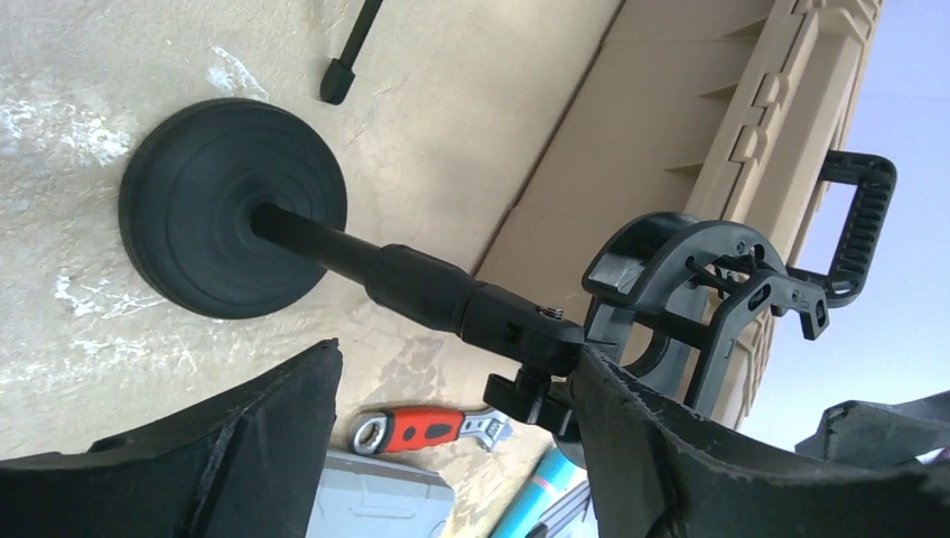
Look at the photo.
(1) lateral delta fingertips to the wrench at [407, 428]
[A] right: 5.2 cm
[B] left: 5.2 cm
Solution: B
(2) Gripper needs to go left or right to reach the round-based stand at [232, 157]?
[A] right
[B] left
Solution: B
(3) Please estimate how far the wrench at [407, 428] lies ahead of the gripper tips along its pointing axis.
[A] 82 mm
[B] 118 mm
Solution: A
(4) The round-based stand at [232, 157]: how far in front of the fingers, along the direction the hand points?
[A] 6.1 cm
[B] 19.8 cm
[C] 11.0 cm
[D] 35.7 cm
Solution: C
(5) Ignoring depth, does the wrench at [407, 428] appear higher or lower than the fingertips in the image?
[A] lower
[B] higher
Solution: A
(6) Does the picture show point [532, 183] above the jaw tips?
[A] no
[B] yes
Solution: B
